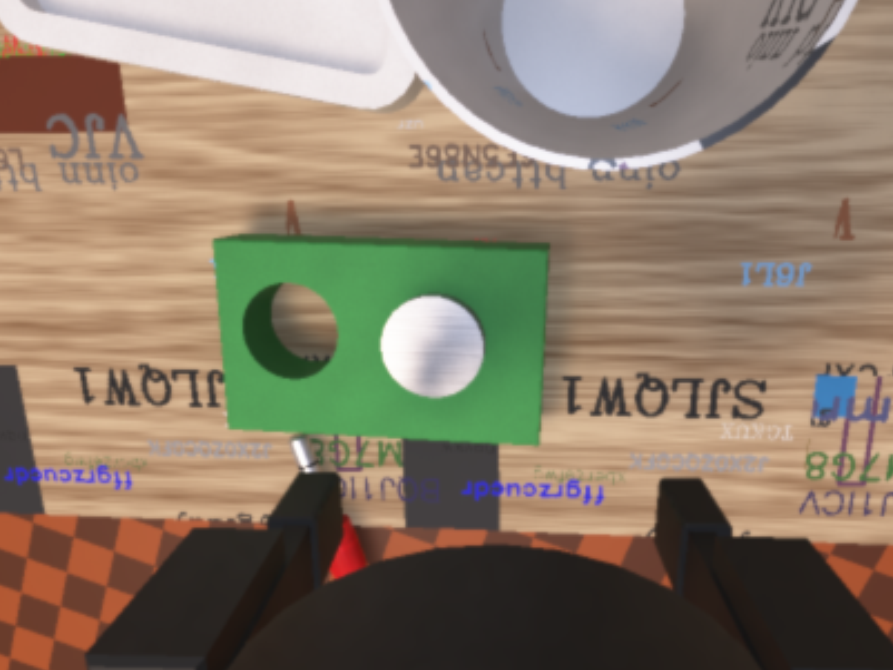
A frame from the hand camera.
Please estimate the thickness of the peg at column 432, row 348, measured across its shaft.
About 26 mm.
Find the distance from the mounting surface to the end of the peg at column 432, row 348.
About 7 mm.
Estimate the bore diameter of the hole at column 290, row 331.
About 26 mm.
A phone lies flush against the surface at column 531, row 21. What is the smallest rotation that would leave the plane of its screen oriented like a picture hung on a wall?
About 90°.
